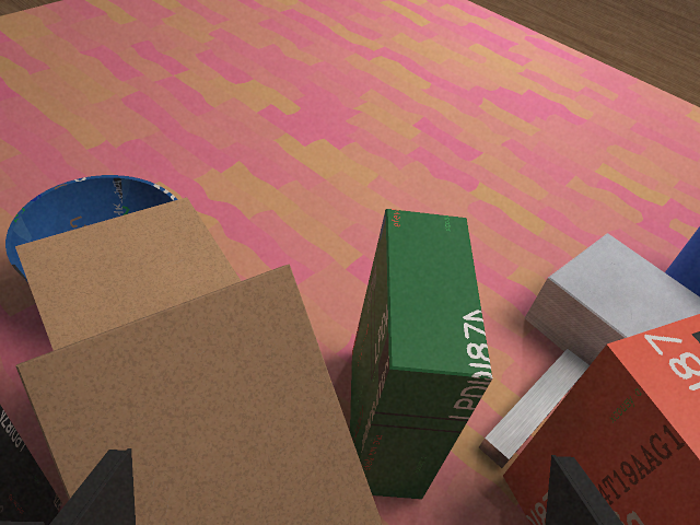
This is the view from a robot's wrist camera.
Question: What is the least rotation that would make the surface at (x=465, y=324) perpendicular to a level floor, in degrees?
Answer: 90

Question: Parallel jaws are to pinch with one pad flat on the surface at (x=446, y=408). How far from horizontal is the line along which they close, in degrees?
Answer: 0

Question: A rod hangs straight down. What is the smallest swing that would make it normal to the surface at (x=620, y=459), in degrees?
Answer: 90

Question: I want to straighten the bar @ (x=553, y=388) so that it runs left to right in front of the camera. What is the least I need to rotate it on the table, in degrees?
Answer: 45

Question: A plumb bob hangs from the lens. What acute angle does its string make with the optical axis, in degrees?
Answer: 43

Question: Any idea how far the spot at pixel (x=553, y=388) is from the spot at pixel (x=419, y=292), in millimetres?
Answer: 145

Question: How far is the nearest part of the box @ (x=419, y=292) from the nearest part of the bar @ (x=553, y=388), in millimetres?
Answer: 32

